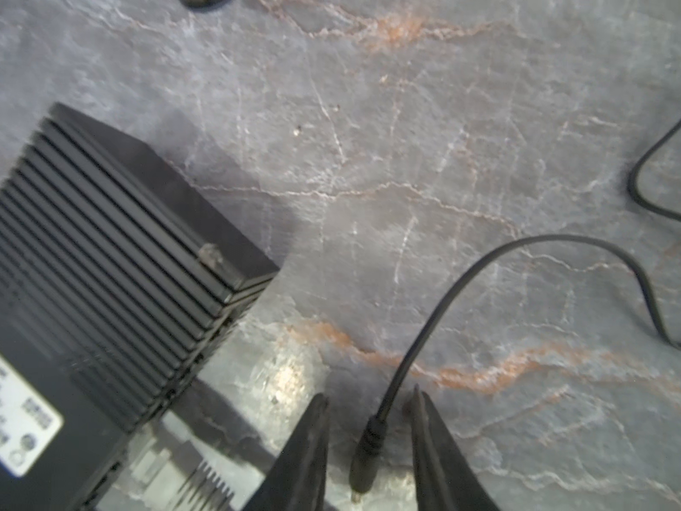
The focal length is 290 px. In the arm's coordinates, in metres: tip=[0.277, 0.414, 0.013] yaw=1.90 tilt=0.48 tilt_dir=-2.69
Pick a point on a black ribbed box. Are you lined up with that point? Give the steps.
Black ribbed box: at (89, 288)
Going straight down, the gripper lands at: (366, 403)
Error right in the image ≈ -0.073 m
Error up in the image ≈ 0.040 m
Image right, in the arm's axes = (cos(yaw), sin(yaw)) = (cos(1.90), sin(1.90)) = (-0.323, 0.946)
Image up, in the arm's axes = (-sin(yaw), cos(yaw)) = (-0.946, -0.323)
Move = error right * image right + error up * image up = -0.073 * (-0.323, 0.946) + 0.040 * (-0.946, -0.323) = (-0.014, -0.082) m
Goal = tip + move = (0.277, 0.414) + (-0.014, -0.082) = (0.263, 0.332) m
Distance to move = sqrt((-0.014)^2 + (-0.082)^2) = 0.083 m
Lined up (within 0.02 m)? 0.083 >= 0.02, so no
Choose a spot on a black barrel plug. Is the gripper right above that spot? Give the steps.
Black barrel plug: at (367, 452)
Going straight down, the gripper lands at: (366, 403)
Error right in the image ≈ 0.000 m
Error up in the image ≈ -0.015 m
Image right, in the arm's axes = (cos(yaw), sin(yaw)) = (cos(1.90), sin(1.90)) = (-0.323, 0.946)
Image up, in the arm's axes = (-sin(yaw), cos(yaw)) = (-0.946, -0.323)
Move = error right * image right + error up * image up = 0.000 * (-0.323, 0.946) + (-0.015) * (-0.946, -0.323) = (0.014, 0.005) m
Goal = tip + move = (0.277, 0.414) + (0.014, 0.005) = (0.291, 0.419) m
Distance to move = sqrt(0.014^2 + 0.005^2) = 0.015 m
Lined up (within 0.02 m)? 0.015 < 0.02, so yes
